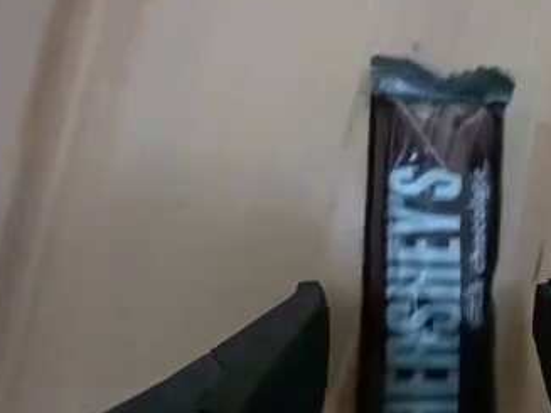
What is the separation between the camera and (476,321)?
0.343 ft

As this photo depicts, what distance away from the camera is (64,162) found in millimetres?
118

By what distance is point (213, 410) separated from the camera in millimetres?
62

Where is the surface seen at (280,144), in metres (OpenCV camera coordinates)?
(0.002, -0.013, 0.118)

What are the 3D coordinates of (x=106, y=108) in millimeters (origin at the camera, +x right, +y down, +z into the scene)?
(-33, -20, 119)

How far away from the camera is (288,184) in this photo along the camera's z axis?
0.117 metres

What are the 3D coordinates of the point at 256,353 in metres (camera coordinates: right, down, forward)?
(-0.002, 0.020, 0.077)

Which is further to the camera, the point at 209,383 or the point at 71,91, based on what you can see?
the point at 71,91

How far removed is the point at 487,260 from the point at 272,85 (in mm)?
59

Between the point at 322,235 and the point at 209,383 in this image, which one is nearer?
the point at 209,383

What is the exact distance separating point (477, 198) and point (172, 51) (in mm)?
71

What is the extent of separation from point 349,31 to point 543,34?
4.7 cm

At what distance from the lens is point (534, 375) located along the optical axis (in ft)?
0.365

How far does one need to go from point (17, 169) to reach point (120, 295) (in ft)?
0.104

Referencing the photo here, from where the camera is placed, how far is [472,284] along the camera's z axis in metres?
0.105

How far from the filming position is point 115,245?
116mm

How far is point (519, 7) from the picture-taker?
0.401 feet

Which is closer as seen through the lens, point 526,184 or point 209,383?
point 209,383

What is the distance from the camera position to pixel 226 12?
0.122m

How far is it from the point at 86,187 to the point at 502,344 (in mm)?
92

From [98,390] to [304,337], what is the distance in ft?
0.161
